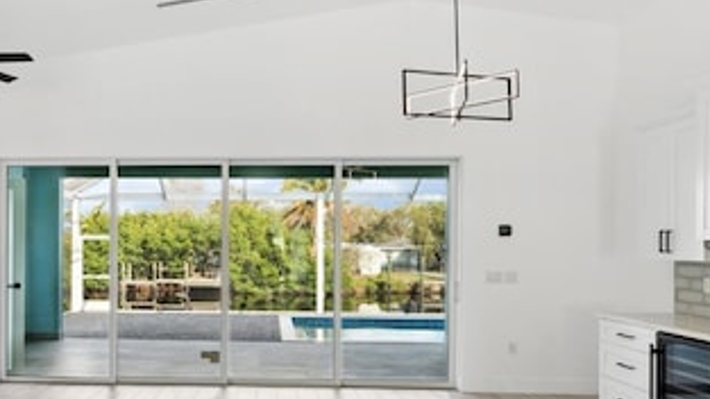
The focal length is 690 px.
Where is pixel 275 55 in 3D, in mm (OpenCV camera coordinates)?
(-777, -1348, 6553)

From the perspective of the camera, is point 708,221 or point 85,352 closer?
point 708,221

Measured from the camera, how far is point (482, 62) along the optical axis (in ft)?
22.3

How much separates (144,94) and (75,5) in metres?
1.35

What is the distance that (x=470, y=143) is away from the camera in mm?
6695

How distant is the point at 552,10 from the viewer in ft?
21.9

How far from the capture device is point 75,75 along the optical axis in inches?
250

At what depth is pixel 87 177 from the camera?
6432 mm

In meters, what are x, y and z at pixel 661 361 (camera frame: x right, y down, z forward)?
(1.92, 1.06, 4.79)

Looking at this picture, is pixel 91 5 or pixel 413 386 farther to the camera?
pixel 413 386

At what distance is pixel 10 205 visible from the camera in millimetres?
6252

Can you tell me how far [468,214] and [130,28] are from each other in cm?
350

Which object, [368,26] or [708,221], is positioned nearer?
[708,221]

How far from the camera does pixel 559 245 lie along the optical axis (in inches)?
264

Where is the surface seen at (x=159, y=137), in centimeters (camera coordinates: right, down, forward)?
(-187, -60, 639)

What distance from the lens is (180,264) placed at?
6493mm

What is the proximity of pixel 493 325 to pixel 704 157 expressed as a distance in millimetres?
2343

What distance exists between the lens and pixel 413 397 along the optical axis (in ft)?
20.2

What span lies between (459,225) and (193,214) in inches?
99.0

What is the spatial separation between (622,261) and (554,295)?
0.64 metres

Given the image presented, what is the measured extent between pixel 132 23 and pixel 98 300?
8.60ft
